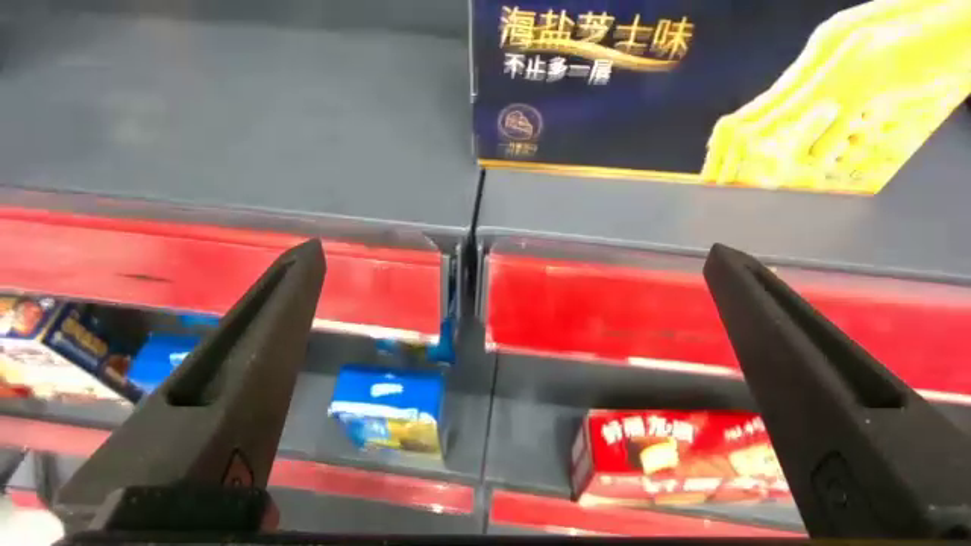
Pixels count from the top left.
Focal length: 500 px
Looking at the picture, what's the actual width of the dark blue cracker box near (386, 402)?
Roughly 4.0 inches.
What is the distance between the camera and the dark blue cracker box near (386, 402)?
Roughly 17.8 inches.
